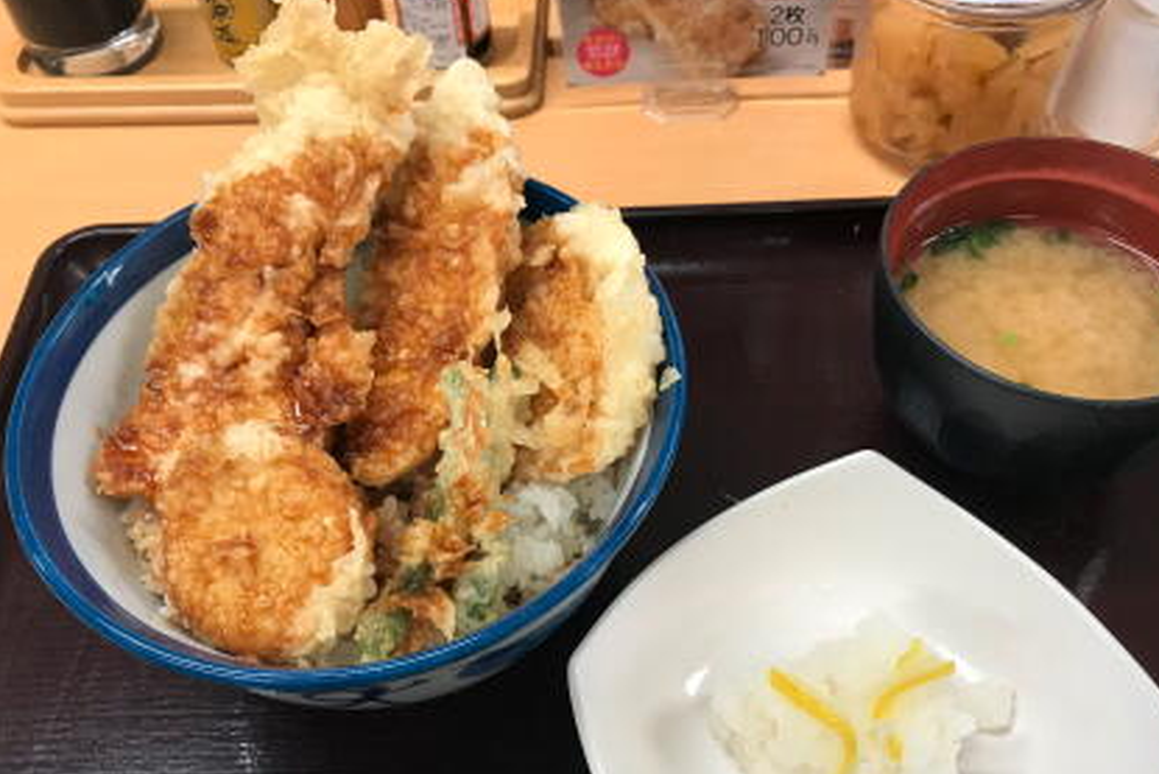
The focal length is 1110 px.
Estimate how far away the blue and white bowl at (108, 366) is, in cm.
27.6
